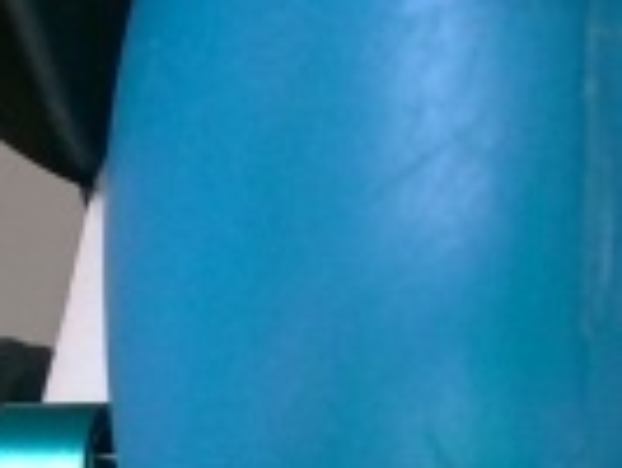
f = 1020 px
depth to pixel [512, 442]: 4.1 cm
pixel [236, 124] / pixel [100, 166] distance: 3.3 cm
front-most of pixel [236, 124], pixel [49, 446]: Pixel [236, 124]
depth reading for pixel [77, 63]: 7.5 cm
